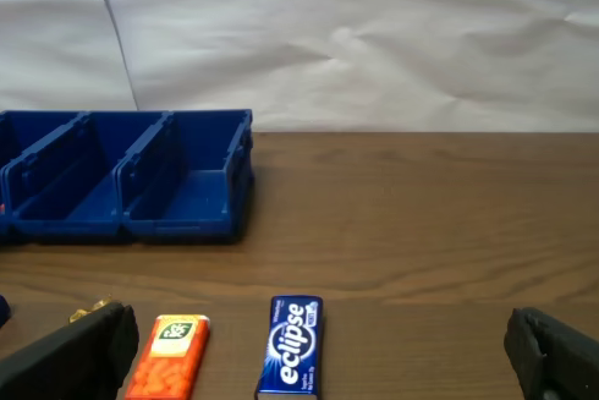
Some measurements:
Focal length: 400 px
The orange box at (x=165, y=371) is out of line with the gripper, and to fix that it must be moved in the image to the right.
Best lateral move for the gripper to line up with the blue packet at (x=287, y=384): left.
